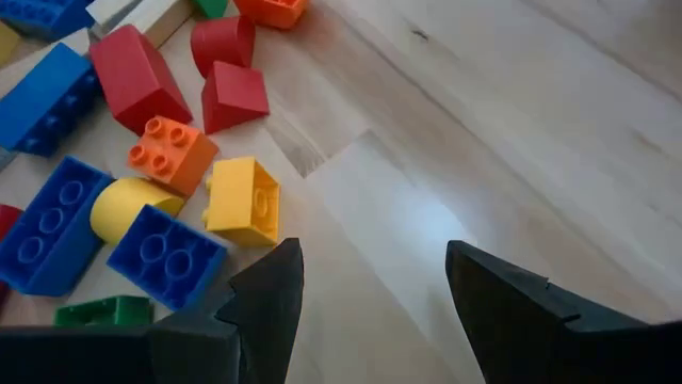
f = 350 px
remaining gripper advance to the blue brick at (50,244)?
Approximately 0.054 meters.

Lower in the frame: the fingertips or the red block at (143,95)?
In the frame, the fingertips appear lower than the red block at (143,95).

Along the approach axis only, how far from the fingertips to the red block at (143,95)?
About 0.088 meters.

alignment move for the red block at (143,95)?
Shift it 0.115 meters to the left and 0.041 meters up.

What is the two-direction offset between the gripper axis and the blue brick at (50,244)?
Aligning the claw with the blue brick at (50,244) in the tool frame takes 0.156 meters to the left and 0.027 meters down.

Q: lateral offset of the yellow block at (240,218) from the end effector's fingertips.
0.054 meters to the left, approximately.

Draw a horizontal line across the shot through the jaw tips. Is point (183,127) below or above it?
In the shot, point (183,127) is above the jaw tips.

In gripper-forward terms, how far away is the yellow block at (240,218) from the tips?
Roughly 0.033 meters.

